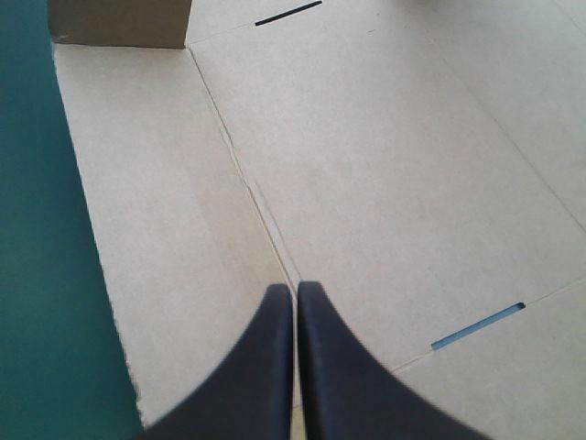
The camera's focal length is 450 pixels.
[request] hey which is further back, point column 189, row 321 or point column 346, row 386
A) point column 346, row 386
B) point column 189, row 321
[reply] B
[request] Seen from the camera, which is farther off, point column 490, row 27 or point column 77, row 297?
A) point column 77, row 297
B) point column 490, row 27
[reply] B
[request] From where this photo was taken, how far away is point column 262, row 231?
A) 1.181 m
B) 0.294 m
C) 2.367 m
D) 0.590 m
[reply] B
[request] Find the distance between point column 123, row 289 and the camera.
A) 0.655 m
B) 0.410 m
C) 0.257 m
[reply] C
[request] How far is point column 216, row 214 from me, looking through this camera?
A) 0.199 m
B) 0.302 m
[reply] B
[request] Between point column 490, row 27 and point column 77, row 297, how far is it?
A) 0.214 m
B) 0.356 m
[reply] B
